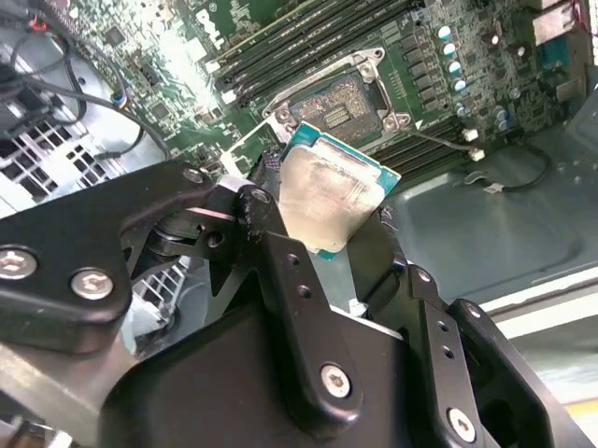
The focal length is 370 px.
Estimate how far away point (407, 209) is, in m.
0.318
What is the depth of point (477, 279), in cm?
23.2
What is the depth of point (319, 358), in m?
0.064
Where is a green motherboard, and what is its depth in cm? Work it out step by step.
Position in the image: (204, 64)
Edge pixels: (127, 86), (543, 86)
Size in pixels = 543 - 127 = 416 px
Actual size: about 31.8 cm
Depth = focal length * actual size / size in pixels = 370 * 31.8 / 416 = 28.3 cm
